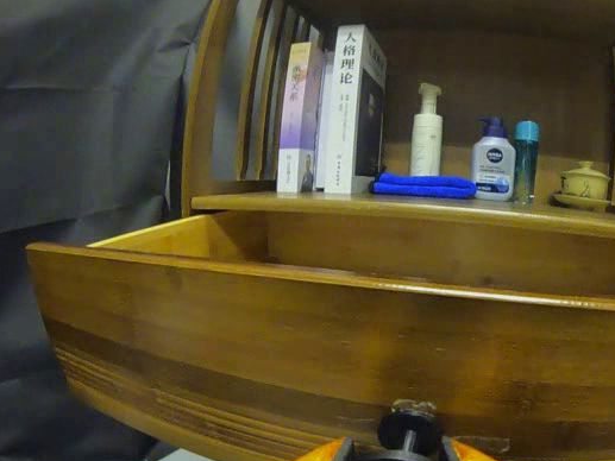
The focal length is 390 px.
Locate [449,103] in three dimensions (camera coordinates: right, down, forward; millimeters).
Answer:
(232, -266, 627)

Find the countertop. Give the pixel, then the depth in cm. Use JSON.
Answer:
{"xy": [458, 209], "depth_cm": 30.3}

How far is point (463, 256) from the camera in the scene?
405mm

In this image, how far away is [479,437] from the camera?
123mm

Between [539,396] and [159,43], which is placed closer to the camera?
[539,396]

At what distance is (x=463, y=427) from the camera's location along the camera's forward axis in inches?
4.92

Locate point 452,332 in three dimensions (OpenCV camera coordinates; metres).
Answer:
(0.050, 0.040, 0.124)

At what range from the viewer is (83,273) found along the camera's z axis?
0.200 metres

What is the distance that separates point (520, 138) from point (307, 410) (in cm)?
52.4

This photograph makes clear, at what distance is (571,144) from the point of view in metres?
0.549

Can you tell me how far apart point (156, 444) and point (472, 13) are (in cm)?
134.2

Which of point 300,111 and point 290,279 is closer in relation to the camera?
point 290,279

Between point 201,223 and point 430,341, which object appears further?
point 201,223

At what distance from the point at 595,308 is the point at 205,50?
17.13 inches

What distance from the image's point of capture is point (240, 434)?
6.70 inches

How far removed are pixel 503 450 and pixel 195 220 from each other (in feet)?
1.121

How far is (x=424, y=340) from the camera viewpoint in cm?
12.8

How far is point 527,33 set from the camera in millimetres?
551
